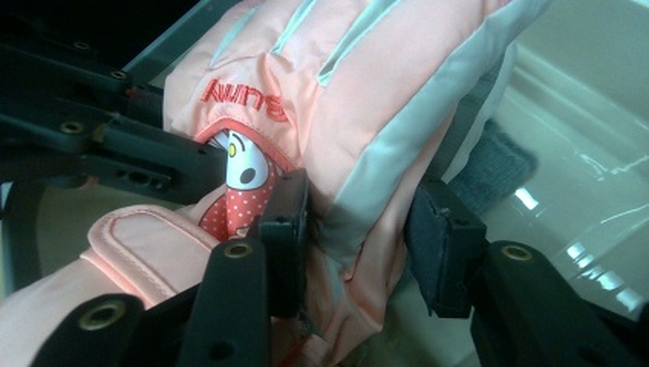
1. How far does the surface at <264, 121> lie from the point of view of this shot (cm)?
about 9.2 cm
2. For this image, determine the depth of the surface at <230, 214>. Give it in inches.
about 3.6 in
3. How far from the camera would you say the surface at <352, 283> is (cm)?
about 9.3 cm
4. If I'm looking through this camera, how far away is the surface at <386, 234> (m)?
about 0.090 m
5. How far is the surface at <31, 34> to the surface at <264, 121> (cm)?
about 10.7 cm
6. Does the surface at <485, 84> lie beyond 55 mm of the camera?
yes
